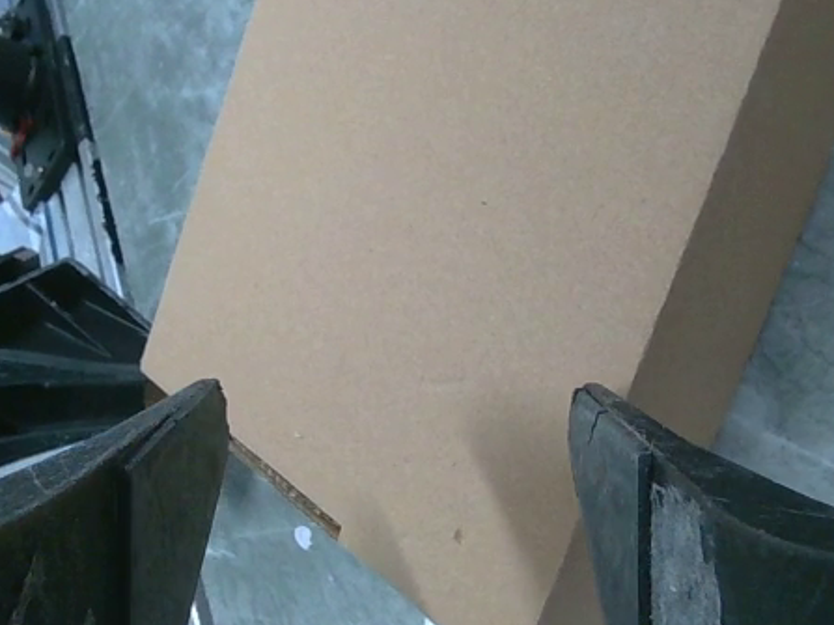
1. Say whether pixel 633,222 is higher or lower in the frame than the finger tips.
Pixel 633,222 is higher in the frame.
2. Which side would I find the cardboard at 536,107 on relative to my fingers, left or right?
My answer: right.
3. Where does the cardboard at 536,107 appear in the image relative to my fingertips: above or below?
The cardboard at 536,107 appears above the fingertips in the image.
